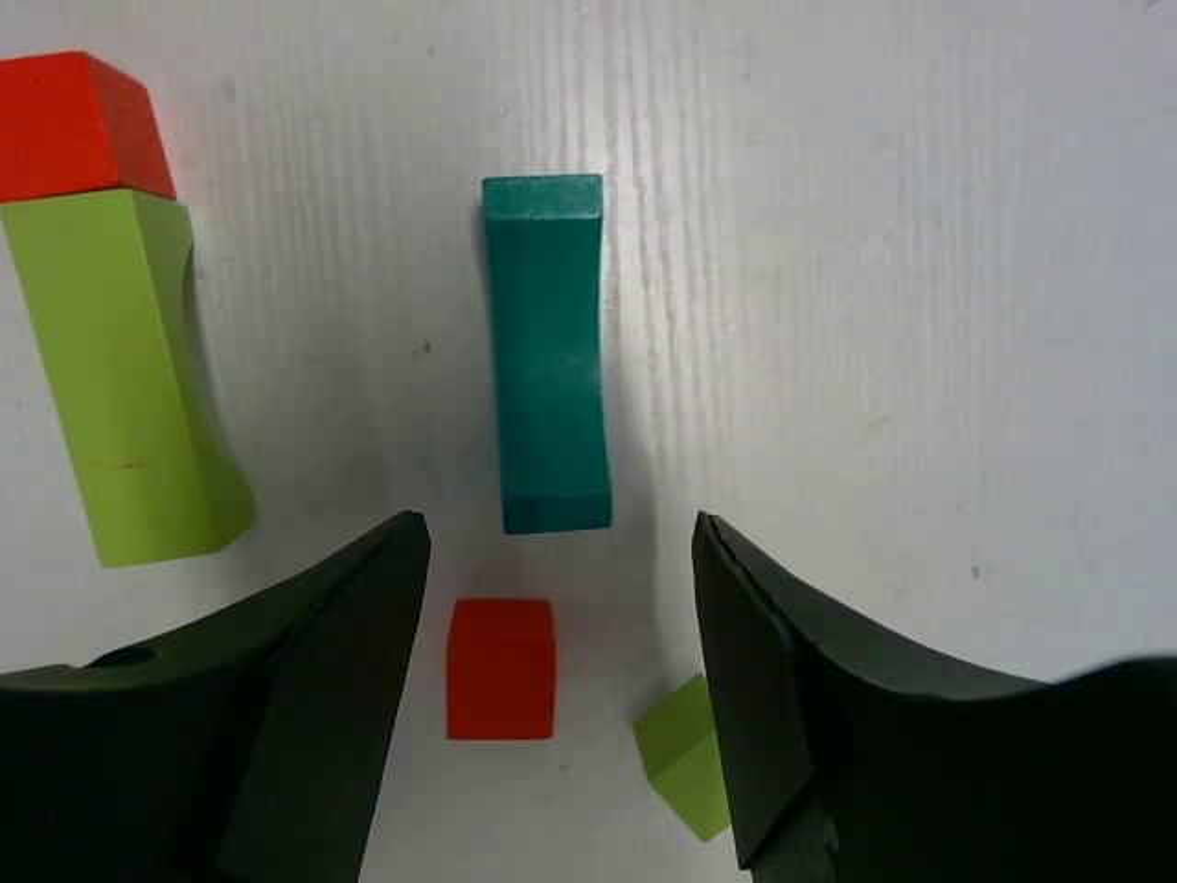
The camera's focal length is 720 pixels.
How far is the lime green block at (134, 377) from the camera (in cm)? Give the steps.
Physical size ≈ 7.3 cm
Edge pixels: (88, 194), (179, 556)
Apparent size = √((179 − 88)² + (556 − 194)²) = 373 px
Depth = focal length × physical size ÷ apparent size = 720 × 7.3 ÷ 373 = 14.1 cm
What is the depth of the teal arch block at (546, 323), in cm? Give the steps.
Physical size ≈ 7.5 cm
Edge pixels: (542, 178), (553, 531)
Apparent size = √((553 − 542)² + (531 − 178)²) = 353 px
Depth = focal length × physical size ÷ apparent size = 720 × 7.5 ÷ 353 = 15.3 cm
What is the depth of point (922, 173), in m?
0.176
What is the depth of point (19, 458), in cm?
16.8
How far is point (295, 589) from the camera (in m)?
0.101
